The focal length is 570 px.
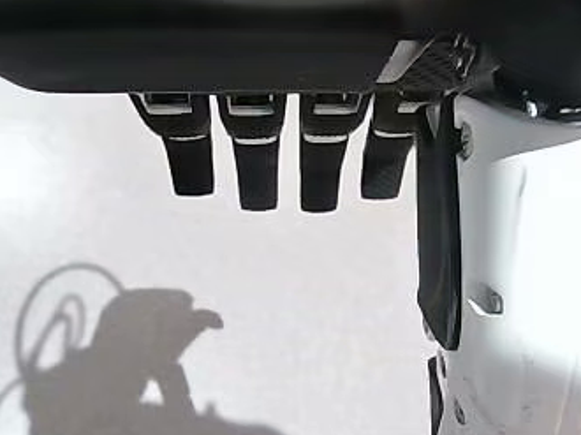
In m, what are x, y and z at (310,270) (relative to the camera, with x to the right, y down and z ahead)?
(0.023, 0.061, 0.648)

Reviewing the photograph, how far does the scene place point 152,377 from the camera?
555 mm

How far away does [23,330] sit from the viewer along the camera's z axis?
1.767ft

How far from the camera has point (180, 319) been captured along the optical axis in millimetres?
584

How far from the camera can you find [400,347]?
0.644 m

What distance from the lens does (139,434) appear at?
1.752 feet

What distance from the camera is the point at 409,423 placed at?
612 mm

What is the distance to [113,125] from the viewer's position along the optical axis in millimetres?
641

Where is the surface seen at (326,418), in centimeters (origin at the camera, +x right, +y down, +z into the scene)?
(3.7, 21.0, 59.0)

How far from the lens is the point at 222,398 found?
56.7 cm

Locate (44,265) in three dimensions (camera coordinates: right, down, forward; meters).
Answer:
(-0.241, 0.048, 0.565)

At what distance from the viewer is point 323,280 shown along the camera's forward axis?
0.647 meters
